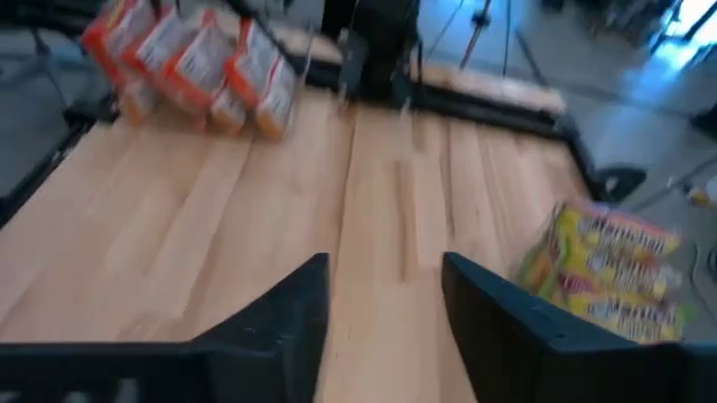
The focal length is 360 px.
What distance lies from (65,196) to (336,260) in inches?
11.94

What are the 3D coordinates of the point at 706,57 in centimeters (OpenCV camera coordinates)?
(364.6, -152.8, 374.5)

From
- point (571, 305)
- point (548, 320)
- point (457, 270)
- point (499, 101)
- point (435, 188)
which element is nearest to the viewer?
point (548, 320)

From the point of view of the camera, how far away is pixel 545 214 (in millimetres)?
528

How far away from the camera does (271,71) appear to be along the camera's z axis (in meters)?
0.50

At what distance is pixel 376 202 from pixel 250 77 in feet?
0.74

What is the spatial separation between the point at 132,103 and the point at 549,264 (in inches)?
21.10

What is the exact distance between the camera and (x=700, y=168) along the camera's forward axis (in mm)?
2339

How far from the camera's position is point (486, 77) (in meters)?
0.74

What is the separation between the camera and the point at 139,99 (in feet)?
1.52

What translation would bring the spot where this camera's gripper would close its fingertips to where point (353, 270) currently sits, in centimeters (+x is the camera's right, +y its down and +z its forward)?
(-1.2, 5.5, 29.7)

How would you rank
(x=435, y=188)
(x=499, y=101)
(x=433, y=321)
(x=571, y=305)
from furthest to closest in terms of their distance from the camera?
(x=499, y=101) → (x=435, y=188) → (x=433, y=321) → (x=571, y=305)

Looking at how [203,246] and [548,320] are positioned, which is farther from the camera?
[203,246]

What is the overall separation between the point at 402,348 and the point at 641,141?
9.433 ft

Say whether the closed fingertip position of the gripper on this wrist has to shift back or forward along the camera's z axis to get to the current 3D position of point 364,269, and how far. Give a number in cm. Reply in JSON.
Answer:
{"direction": "forward", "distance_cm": 30.1}

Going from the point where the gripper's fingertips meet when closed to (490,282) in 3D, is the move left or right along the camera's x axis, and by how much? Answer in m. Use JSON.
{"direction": "right", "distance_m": 0.021}

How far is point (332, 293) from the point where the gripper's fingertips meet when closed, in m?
0.29

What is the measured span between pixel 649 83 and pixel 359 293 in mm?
3955

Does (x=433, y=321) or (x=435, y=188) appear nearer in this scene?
(x=433, y=321)

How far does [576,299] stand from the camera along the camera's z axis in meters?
0.34

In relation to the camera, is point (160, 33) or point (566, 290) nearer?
point (566, 290)

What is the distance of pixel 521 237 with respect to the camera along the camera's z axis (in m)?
0.49

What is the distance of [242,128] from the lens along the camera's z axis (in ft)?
1.69

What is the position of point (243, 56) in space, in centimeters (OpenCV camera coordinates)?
(-14.1, -18.8, 45.8)

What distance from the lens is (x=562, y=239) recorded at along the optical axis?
1.228ft

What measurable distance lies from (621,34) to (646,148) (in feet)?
7.37

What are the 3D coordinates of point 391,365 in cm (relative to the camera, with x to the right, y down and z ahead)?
(3.5, 15.5, 34.8)
